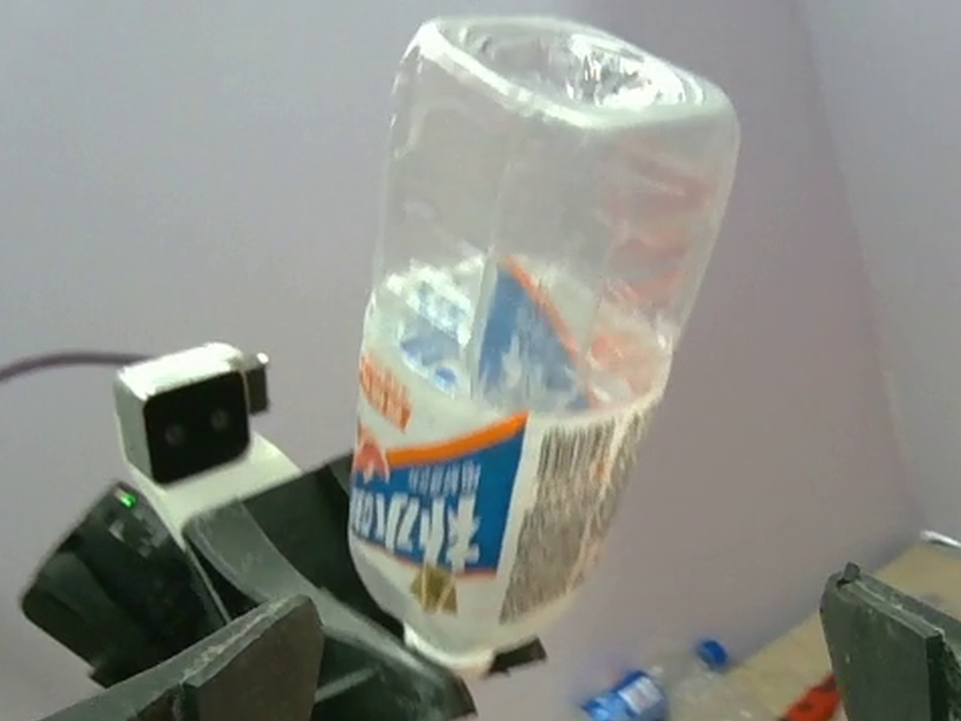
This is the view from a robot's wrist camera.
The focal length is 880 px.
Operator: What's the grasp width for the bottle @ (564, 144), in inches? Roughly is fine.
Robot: Roughly 3 in.
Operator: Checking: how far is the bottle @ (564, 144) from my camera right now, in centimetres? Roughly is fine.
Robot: I'd say 17 cm.
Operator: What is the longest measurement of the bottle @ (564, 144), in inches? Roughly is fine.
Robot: Somewhere around 6 in.
